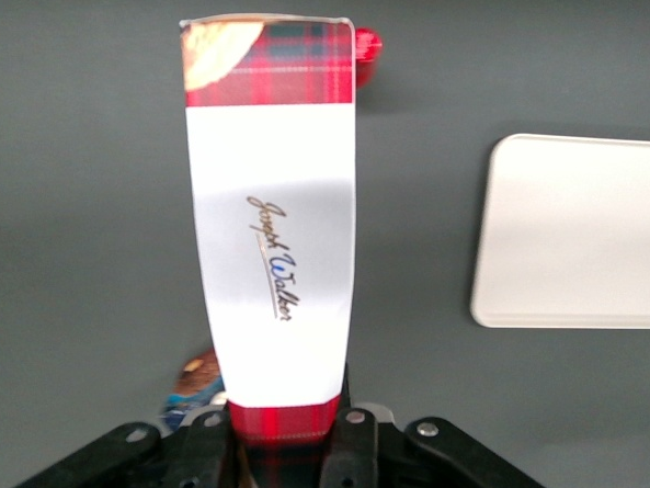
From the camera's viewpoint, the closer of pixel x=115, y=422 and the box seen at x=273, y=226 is the box seen at x=273, y=226.
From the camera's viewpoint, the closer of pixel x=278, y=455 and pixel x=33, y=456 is pixel x=278, y=455.
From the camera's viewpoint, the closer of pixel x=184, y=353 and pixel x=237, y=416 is pixel x=237, y=416.
